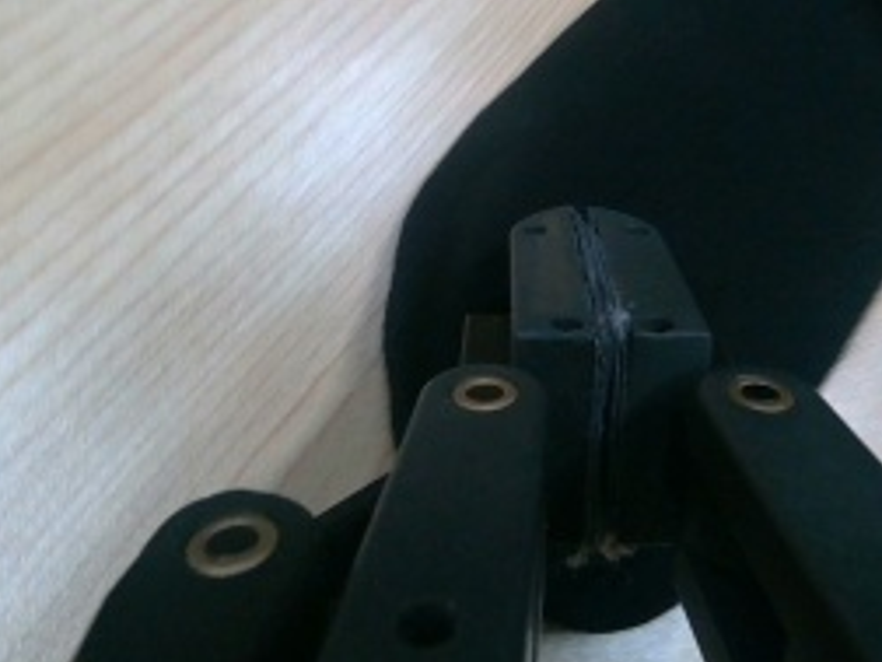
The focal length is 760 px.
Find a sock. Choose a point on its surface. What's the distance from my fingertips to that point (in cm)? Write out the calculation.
Where the fingertips would meet: at (572, 299), depth ≈ 11.4 cm
Sock: at (796, 92), depth ≈ 15.7 cm
Forward = object depth - fingertip depth = 15.7 - 11.4 = 4.3 cm
Right of the fingertips ≈ 5.0 cm
Down from the fingertips ≈ -4.0 cm
Straight-line distance = √(forward² + right² + down²) = √(4.3² + 5.0² + (-4.0)²) = 7.7 cm
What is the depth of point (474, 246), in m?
0.113
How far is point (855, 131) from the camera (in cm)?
15.5
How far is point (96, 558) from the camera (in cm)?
9.8
